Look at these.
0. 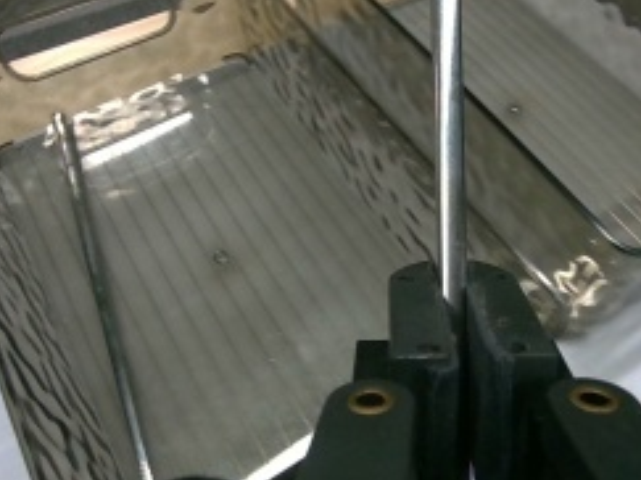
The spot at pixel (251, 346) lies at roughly 25.2 centimetres from the camera.
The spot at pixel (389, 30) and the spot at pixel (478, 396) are 21.9 centimetres apart.
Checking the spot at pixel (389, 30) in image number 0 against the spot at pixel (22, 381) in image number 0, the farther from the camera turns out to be the spot at pixel (389, 30) in image number 0.
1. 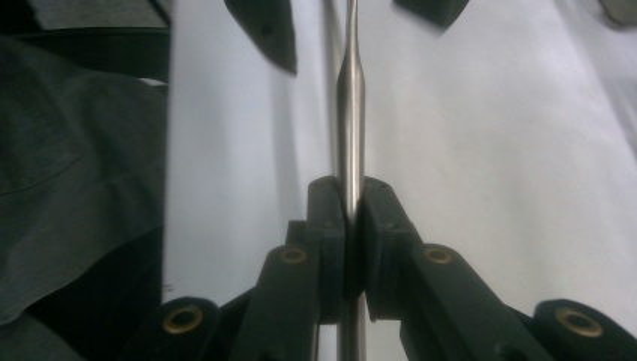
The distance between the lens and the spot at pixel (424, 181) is 14.9 centimetres.
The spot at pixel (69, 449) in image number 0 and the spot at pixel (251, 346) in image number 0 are 8.3 centimetres apart.
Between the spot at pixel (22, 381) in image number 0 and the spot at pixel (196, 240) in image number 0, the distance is 11.6 centimetres.
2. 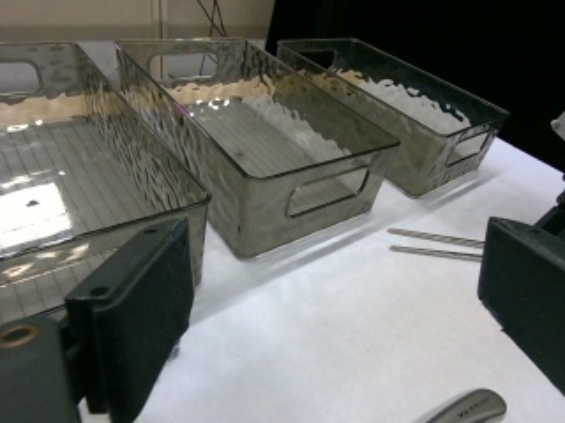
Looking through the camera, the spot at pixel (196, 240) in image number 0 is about 28.6 centimetres away.
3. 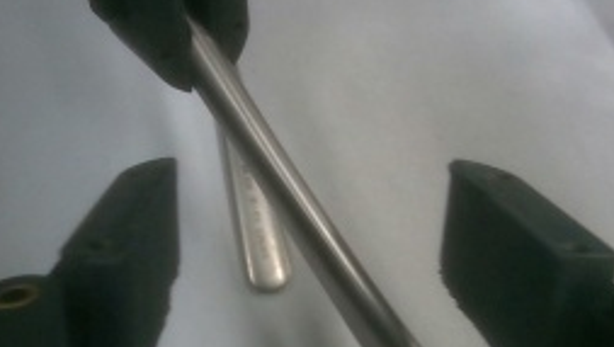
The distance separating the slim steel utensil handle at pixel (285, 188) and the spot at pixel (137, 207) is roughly 3.7 centimetres.
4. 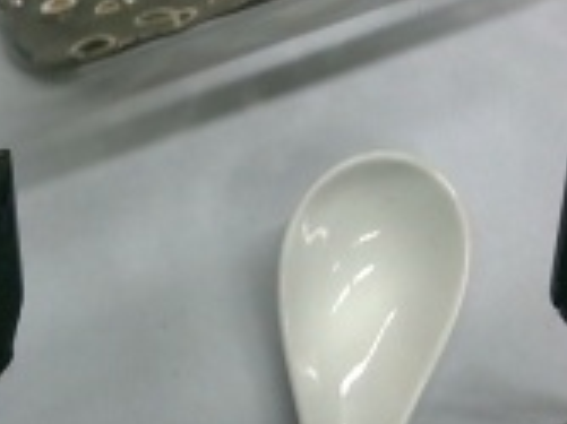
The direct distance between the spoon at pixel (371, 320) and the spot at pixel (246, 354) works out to 3.0 centimetres.
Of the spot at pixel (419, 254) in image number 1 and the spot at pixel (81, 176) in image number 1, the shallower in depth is the spot at pixel (419, 254) in image number 1.
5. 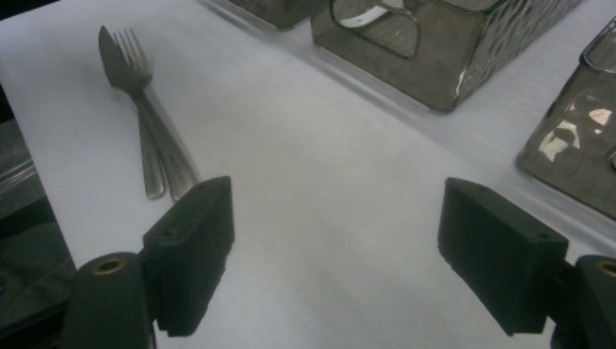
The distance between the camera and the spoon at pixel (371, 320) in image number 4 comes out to 17.4 centimetres.
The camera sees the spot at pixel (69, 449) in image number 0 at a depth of 18.8 centimetres.
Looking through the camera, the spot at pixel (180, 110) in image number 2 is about 30.2 centimetres away.
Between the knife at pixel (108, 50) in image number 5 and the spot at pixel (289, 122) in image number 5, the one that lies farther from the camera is the knife at pixel (108, 50) in image number 5.
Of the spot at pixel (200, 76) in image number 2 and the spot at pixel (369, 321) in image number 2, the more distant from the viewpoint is the spot at pixel (200, 76) in image number 2.
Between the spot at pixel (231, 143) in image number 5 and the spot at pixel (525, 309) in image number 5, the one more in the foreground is the spot at pixel (525, 309) in image number 5.
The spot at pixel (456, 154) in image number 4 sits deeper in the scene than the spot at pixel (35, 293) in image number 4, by 2.6 centimetres.
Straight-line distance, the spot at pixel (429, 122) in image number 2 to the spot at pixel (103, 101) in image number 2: 39.6 centimetres.
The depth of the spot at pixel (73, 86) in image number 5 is 29.5 centimetres.
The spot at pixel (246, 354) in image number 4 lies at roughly 16.9 centimetres from the camera.
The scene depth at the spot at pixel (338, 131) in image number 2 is 38.0 centimetres.
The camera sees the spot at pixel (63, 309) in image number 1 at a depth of 16.1 centimetres.
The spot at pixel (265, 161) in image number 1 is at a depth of 14.6 centimetres.
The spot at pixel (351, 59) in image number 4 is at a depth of 18.6 centimetres.
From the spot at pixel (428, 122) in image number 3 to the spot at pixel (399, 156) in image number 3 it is 1.7 centimetres.
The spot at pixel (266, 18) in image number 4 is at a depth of 18.3 centimetres.
